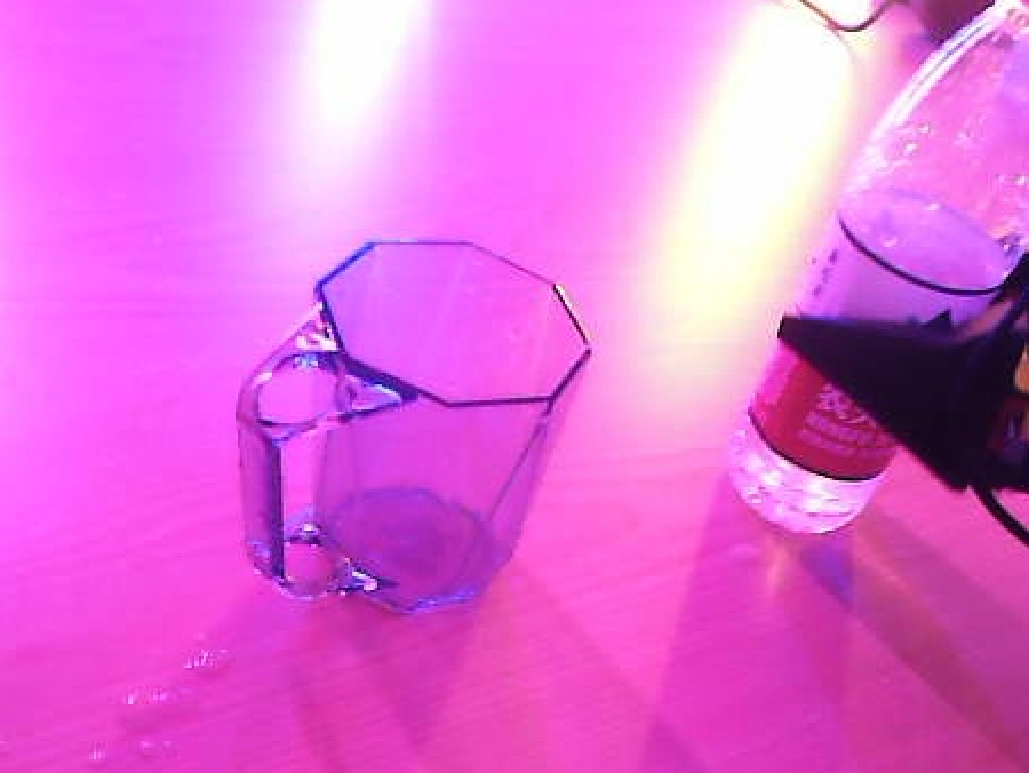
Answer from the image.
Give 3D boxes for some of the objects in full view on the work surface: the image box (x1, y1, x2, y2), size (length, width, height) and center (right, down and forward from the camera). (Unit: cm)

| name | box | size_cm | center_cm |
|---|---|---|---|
| clear glass mug | [238, 240, 590, 611] | [10.4, 7.4, 10.2] | [-3.7, 2.0, 34.3] |

